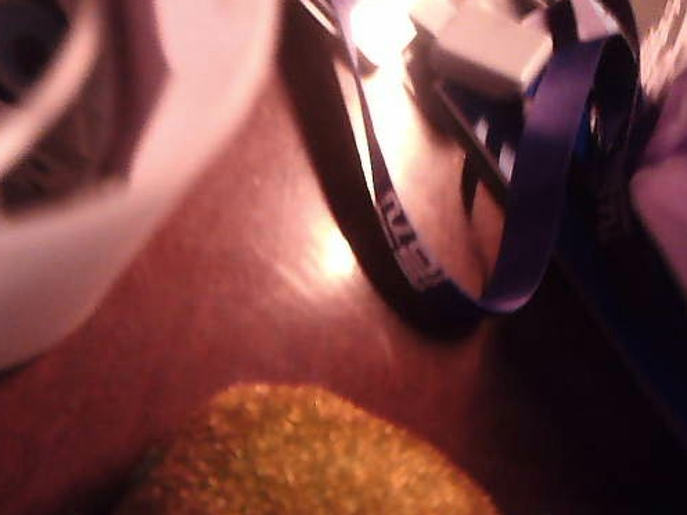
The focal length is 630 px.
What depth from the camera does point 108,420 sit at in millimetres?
122

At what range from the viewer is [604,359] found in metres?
0.189

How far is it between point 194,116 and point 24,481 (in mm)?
80

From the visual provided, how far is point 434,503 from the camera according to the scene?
0.088m

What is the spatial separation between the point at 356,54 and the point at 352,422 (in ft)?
0.363

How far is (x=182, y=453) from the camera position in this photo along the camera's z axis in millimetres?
91

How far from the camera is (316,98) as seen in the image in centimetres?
16.6

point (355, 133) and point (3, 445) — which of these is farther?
point (355, 133)

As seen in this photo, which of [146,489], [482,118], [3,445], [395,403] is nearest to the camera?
[146,489]

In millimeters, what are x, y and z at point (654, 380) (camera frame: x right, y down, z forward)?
(95, 38, 189)

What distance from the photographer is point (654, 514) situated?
0.183m

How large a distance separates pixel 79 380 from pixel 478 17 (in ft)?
0.469

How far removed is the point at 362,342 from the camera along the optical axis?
153mm

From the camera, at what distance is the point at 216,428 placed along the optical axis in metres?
0.091

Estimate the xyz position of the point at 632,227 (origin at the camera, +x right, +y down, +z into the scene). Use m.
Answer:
(0.083, -0.009, 0.178)

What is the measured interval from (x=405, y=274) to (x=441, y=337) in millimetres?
20

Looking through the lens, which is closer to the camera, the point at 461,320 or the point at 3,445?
the point at 3,445

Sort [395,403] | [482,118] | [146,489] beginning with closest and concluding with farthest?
[146,489], [395,403], [482,118]

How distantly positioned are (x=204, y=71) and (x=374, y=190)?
0.308 feet

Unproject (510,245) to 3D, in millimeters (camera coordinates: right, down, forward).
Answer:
(46, -3, 173)

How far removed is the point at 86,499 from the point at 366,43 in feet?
0.420

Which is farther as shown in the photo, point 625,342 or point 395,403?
point 625,342

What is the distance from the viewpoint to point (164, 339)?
0.131m
